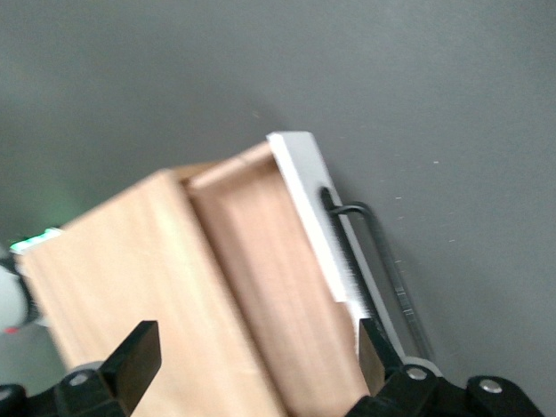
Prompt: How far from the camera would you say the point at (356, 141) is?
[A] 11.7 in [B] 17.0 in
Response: B

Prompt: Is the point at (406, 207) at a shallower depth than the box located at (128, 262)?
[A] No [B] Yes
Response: A

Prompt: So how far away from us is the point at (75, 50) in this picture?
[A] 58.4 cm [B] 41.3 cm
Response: A

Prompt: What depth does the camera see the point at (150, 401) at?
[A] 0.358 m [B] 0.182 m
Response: A

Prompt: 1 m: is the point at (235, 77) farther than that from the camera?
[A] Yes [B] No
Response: B

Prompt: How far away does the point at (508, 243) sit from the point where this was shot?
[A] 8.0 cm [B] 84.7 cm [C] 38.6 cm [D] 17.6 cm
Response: C

